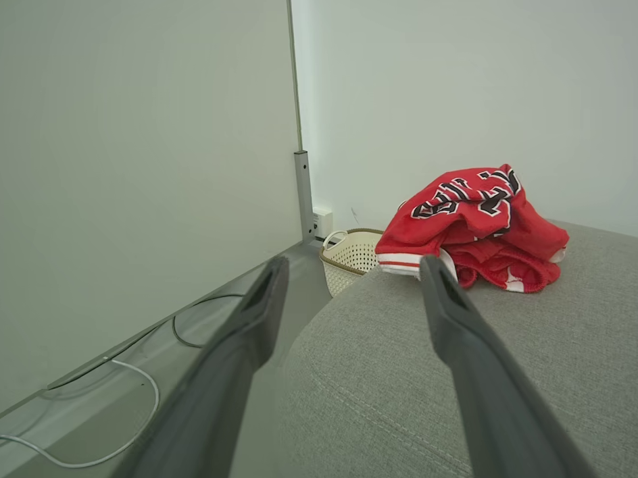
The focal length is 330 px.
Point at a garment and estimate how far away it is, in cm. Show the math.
Pixel: (468, 218)
Opposite edges: (393, 218), (566, 232)
Span in pixels = √((566 − 393)² + (232 − 218)²) = 174 px
True span ≈ 17.1 cm
Depth = focal length × true span / span in pixels = 330 × 17.1 / 174 = 32.4 cm
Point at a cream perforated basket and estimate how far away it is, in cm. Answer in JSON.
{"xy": [360, 257], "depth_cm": 92.7}
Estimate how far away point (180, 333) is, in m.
0.769
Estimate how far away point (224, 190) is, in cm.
77.4
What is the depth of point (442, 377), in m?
0.266
